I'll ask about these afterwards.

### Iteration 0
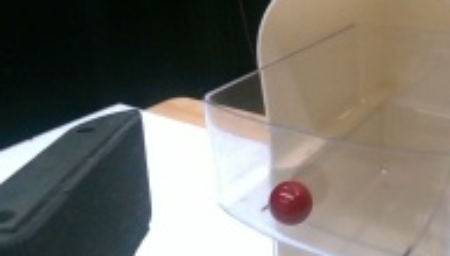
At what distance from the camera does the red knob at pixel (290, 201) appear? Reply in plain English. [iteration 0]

The depth is 19.6 centimetres.

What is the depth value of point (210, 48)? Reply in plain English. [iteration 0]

Maybe 169.4 centimetres.


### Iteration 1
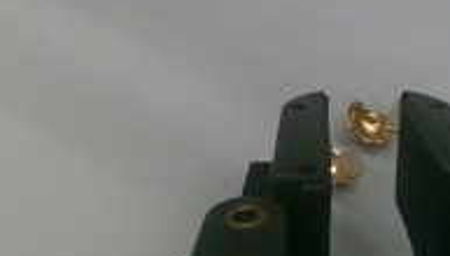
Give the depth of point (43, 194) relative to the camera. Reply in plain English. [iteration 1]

Somewhere near 12.5 centimetres.

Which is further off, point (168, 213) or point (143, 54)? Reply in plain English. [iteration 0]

Probably point (143, 54).

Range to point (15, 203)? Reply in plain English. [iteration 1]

Its depth is about 12.4 centimetres.

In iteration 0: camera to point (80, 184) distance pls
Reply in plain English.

Estimated at 7.2 centimetres.

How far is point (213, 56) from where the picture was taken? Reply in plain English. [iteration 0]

I'd estimate 170.7 centimetres.

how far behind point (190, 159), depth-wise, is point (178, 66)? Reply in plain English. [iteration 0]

Estimated 119.1 centimetres.

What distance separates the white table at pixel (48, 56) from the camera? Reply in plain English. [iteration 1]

I'd estimate 14.1 centimetres.

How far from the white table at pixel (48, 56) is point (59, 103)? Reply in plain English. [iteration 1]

I'd say 1.5 centimetres.

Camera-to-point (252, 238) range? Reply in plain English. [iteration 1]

6.6 centimetres or so.

